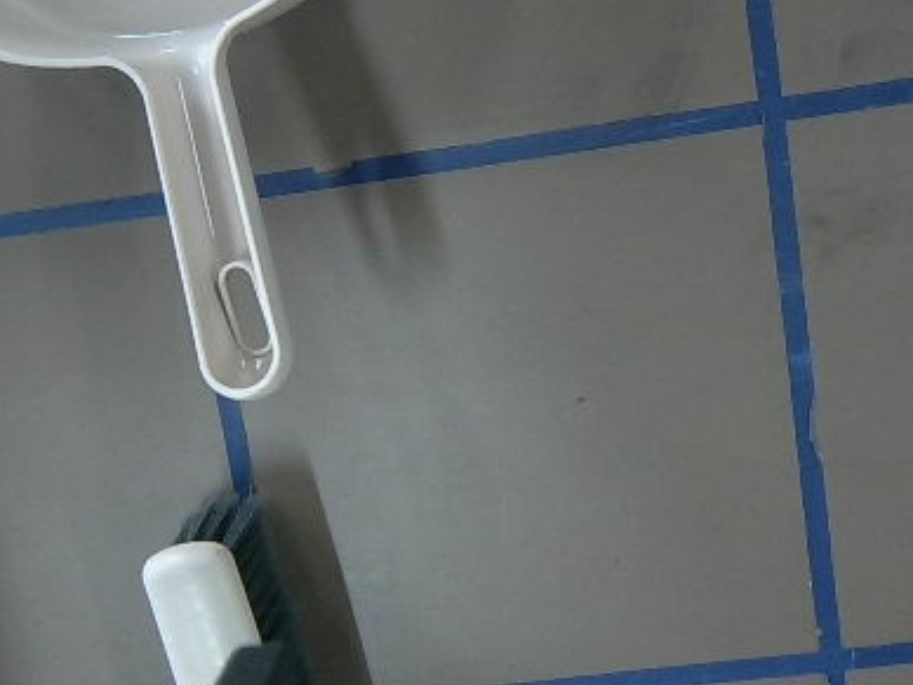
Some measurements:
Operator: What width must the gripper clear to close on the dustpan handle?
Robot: That'd be about 3.0 centimeters.
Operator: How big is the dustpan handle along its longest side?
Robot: Around 12.5 centimeters long.
